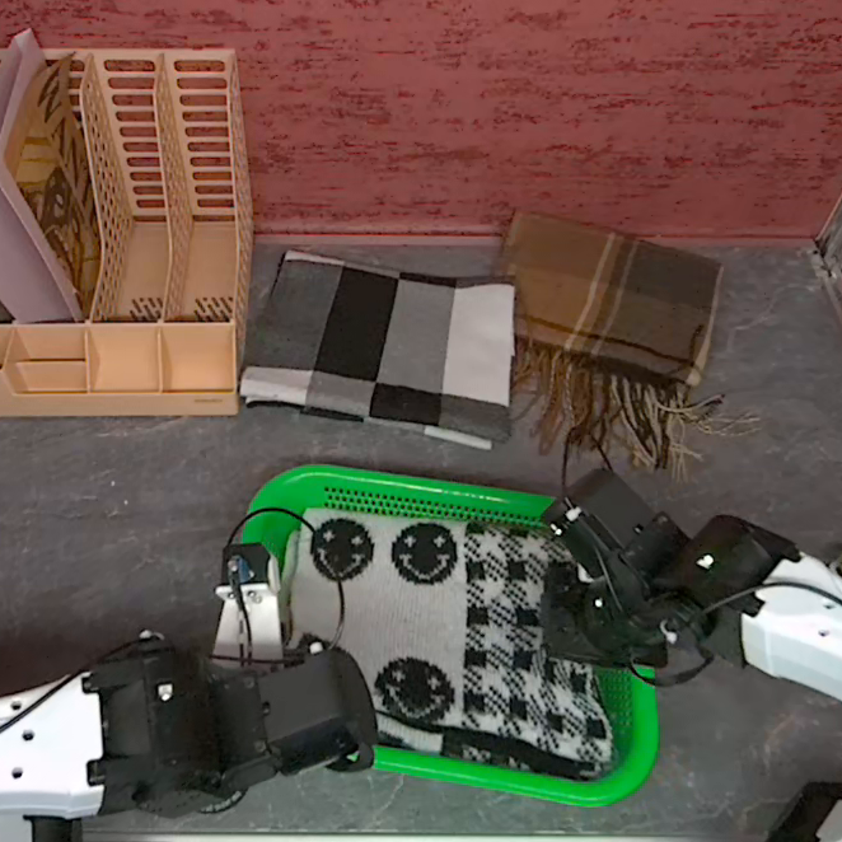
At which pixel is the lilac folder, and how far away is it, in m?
(5, 255), 1.004 m
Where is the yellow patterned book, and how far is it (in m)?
(48, 171), 1.011 m
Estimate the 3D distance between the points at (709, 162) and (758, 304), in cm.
19.2
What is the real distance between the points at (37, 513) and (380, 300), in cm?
46.6
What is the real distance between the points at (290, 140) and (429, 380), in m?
0.345
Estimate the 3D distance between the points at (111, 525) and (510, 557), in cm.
42.3
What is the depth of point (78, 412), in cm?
105.4
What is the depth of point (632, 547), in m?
0.633
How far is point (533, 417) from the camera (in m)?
1.055
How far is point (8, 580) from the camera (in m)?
0.934
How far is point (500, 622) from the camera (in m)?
0.826
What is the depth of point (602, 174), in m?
1.193
